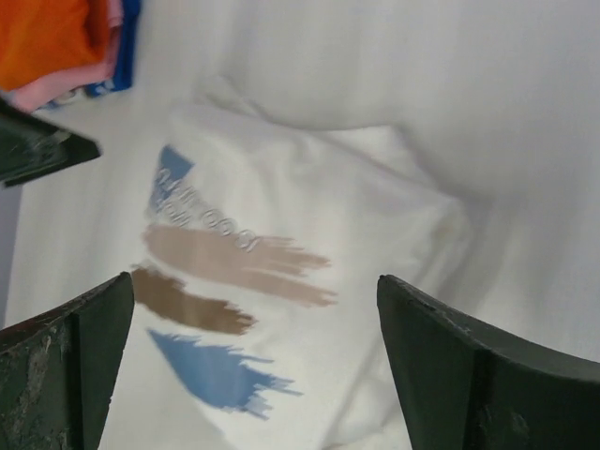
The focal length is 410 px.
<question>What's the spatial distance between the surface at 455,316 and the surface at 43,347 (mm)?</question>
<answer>~97 mm.</answer>
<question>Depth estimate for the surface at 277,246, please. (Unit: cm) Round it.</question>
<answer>~27 cm.</answer>
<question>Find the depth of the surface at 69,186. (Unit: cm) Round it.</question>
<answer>~52 cm.</answer>
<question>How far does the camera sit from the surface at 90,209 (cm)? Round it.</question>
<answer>~48 cm.</answer>
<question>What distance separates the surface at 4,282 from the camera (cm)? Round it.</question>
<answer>~69 cm.</answer>
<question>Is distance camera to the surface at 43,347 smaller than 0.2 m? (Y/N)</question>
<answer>Y.</answer>
